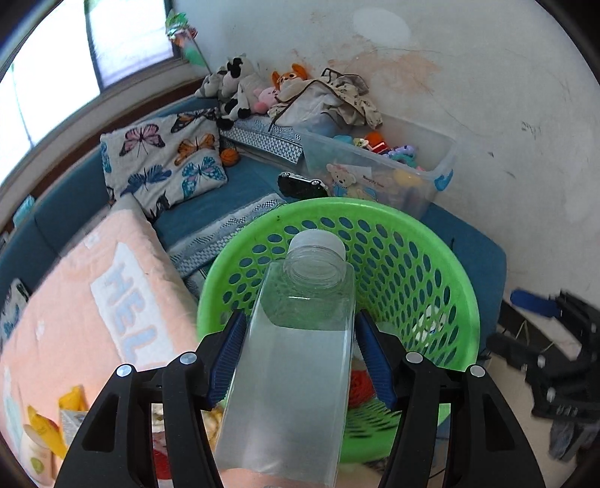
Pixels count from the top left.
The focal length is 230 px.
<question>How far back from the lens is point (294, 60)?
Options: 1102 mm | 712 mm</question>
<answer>712 mm</answer>
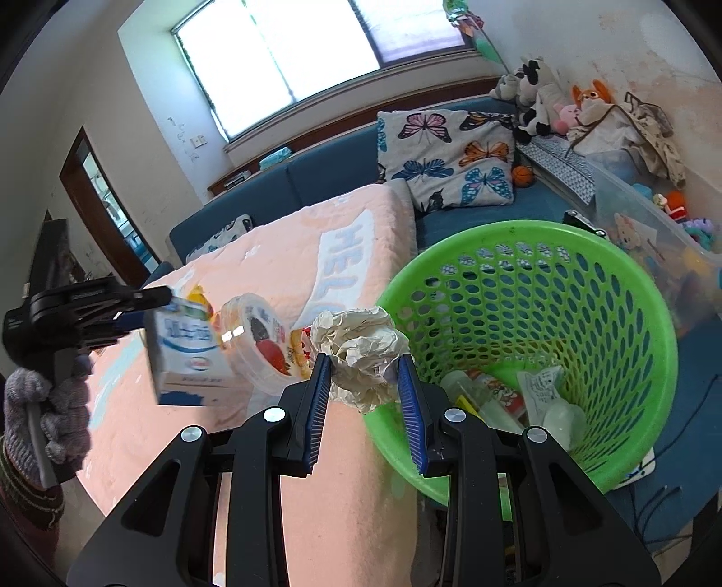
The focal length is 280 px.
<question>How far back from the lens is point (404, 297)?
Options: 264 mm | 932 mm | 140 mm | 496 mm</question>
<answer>264 mm</answer>
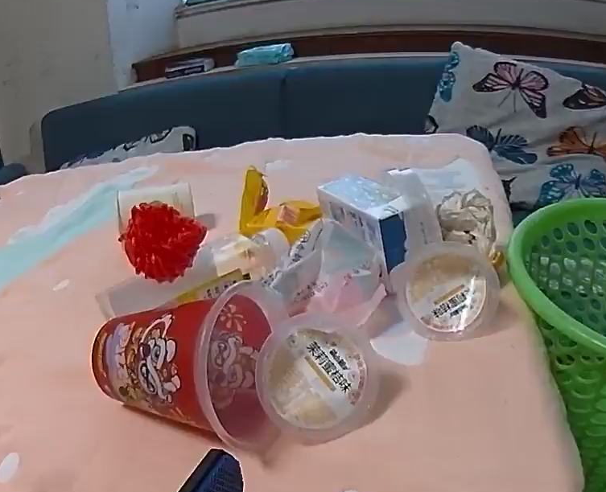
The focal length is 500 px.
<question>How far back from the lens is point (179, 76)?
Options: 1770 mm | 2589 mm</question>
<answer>1770 mm</answer>
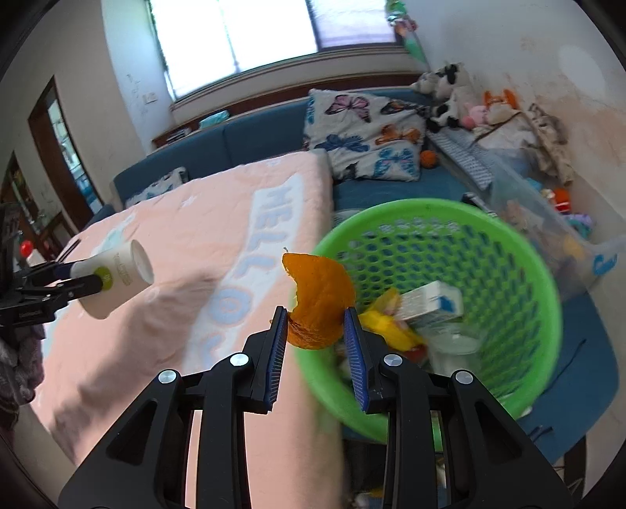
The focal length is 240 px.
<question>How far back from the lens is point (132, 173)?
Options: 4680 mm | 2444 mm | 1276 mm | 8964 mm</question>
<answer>1276 mm</answer>
